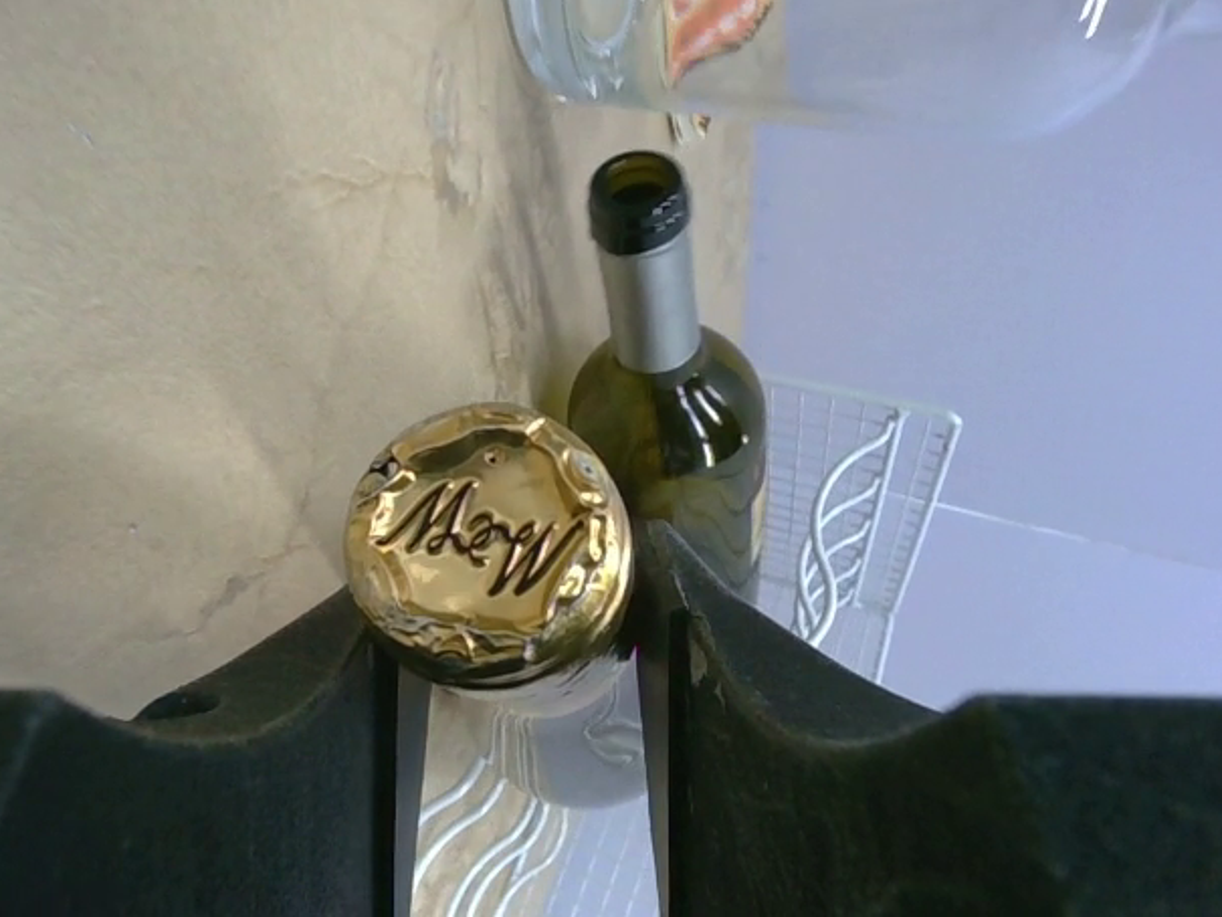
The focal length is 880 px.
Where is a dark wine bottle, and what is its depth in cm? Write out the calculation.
Location: (667, 396)
Edges: (576, 377), (756, 377)
Span in the image = 756 - 576 = 180 px
True span: about 6.4 cm
Depth = focal length * true span / span in the image = 880 * 6.4 / 180 = 31.3 cm
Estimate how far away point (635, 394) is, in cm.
30.1
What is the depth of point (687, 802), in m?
0.089
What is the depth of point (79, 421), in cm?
15.1
